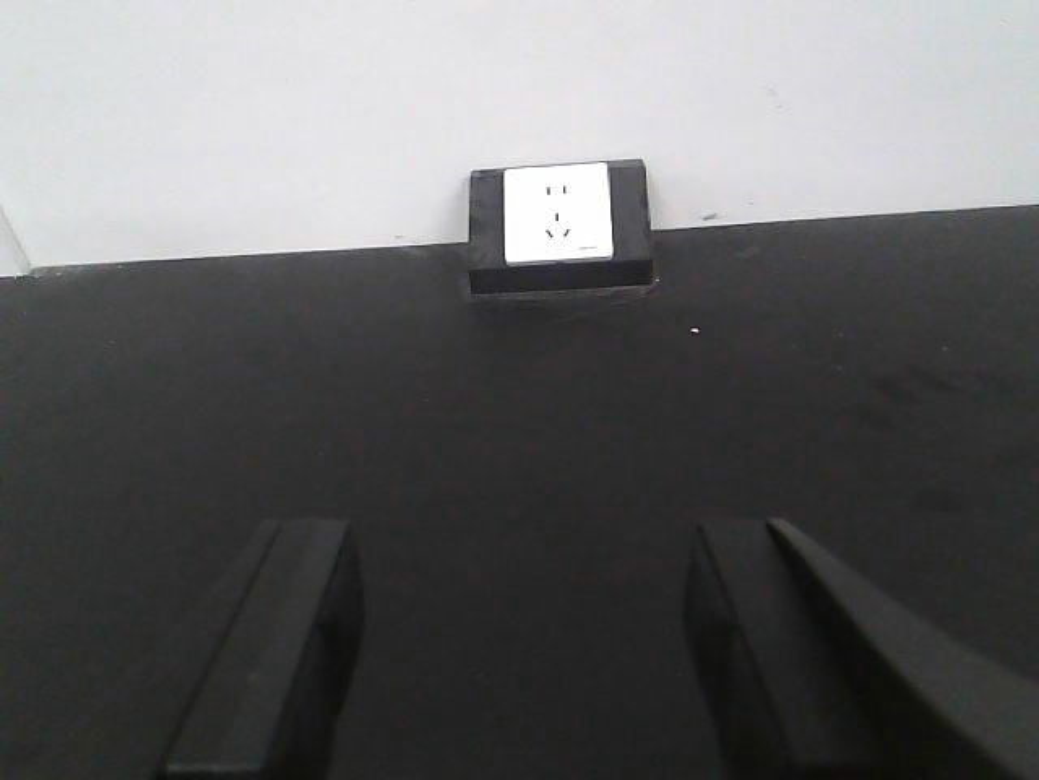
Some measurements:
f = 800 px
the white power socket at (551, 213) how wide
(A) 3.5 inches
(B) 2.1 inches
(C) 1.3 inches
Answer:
A
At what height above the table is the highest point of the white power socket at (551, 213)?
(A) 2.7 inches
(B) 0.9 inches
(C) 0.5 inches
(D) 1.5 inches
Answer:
A
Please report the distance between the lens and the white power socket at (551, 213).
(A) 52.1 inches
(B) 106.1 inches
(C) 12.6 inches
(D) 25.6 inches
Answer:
D
